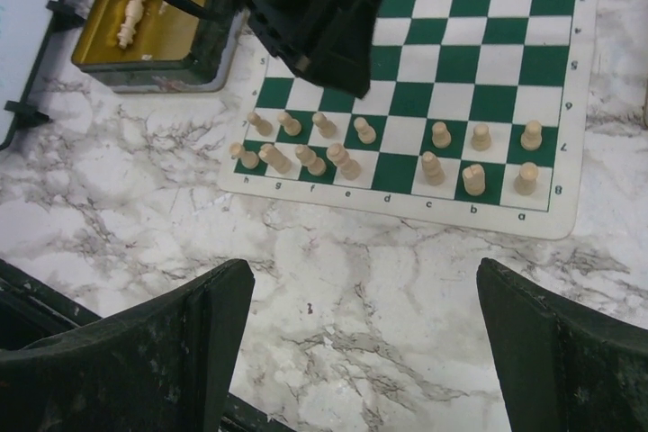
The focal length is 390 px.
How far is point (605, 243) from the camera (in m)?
0.288
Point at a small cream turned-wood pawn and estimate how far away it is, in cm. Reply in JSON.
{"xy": [309, 159], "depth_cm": 34.1}
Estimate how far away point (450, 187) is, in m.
0.330
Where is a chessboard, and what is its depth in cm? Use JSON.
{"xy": [452, 150], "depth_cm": 33.8}
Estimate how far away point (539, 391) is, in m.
0.093
